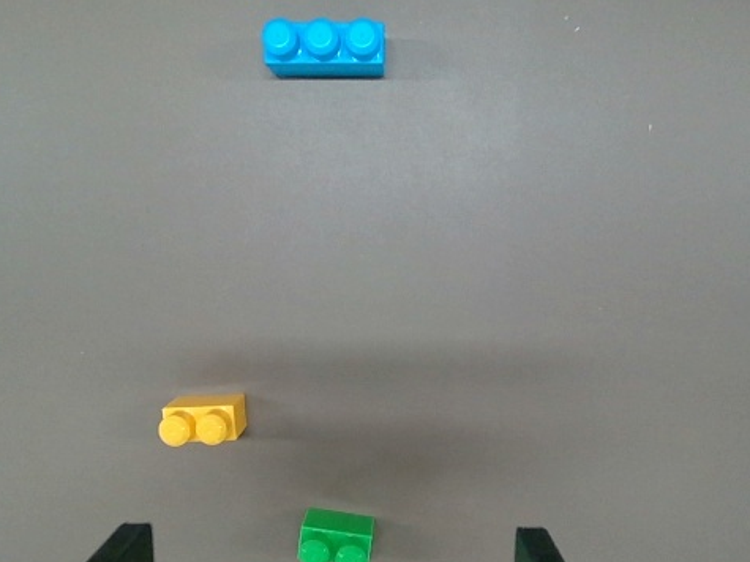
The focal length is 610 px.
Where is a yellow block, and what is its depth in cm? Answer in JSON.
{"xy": [215, 419], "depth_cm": 50.3}
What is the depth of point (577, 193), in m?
0.521
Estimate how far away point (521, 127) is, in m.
0.515
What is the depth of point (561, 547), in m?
0.564
